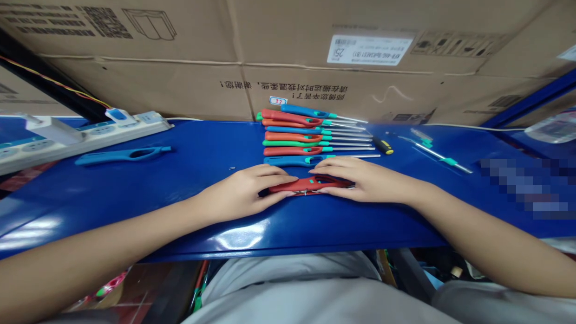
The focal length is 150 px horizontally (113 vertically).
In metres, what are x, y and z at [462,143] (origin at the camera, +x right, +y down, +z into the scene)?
(0.619, -0.088, 0.492)

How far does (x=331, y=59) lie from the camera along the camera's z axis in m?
0.278

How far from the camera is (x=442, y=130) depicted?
17.97 inches

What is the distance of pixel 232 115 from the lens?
417 mm

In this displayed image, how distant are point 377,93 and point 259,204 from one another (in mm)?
414

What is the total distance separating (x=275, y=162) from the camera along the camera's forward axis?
0.303 meters

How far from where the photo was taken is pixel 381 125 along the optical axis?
16.96 inches

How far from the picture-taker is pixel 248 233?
0.251 meters

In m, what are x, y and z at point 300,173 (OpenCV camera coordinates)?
(0.024, 0.030, 0.285)

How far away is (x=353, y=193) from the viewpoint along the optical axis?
0.225 meters

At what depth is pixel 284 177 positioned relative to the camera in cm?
22.4

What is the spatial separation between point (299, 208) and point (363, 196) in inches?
4.17

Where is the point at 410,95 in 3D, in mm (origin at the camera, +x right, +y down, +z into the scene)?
(306, -219, 351)

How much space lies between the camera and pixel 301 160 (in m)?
0.308
